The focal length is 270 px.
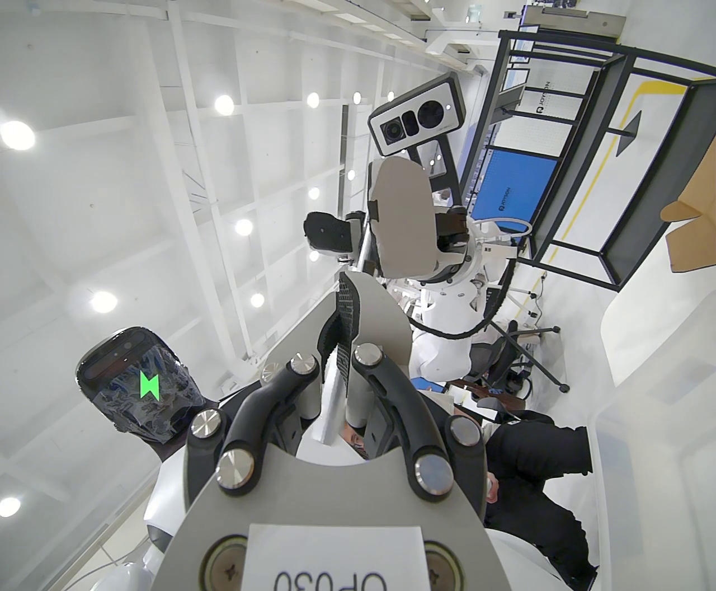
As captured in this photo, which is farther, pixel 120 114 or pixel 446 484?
pixel 120 114

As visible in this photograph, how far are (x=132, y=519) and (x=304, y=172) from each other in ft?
16.751

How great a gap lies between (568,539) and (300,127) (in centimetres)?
458.9

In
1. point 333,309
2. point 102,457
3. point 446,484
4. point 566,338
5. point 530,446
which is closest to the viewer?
point 446,484

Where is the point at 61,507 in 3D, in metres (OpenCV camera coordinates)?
(-3.121, 2.441, 2.796)

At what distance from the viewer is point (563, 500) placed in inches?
52.87

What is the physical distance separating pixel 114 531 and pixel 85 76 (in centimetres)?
481.8

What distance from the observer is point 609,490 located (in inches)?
9.20

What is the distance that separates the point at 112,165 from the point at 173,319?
1840 mm

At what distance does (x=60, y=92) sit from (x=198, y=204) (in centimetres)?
145.8

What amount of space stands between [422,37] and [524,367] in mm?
5881

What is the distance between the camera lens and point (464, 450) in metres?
0.066

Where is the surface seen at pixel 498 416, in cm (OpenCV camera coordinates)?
(66.0, 53.6, 111.1)

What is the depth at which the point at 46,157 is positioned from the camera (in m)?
2.161

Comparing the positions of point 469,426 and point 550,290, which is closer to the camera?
point 469,426

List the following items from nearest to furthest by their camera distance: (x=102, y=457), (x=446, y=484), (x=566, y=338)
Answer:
(x=446, y=484), (x=566, y=338), (x=102, y=457)

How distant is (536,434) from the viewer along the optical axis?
0.877 metres

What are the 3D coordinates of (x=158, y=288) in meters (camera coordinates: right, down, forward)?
(-2.175, -0.010, 3.232)

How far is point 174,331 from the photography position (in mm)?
3519

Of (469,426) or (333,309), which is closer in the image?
(469,426)

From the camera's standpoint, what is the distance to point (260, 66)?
3274 millimetres

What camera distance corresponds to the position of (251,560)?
4.6 cm

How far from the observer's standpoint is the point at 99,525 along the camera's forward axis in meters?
3.067
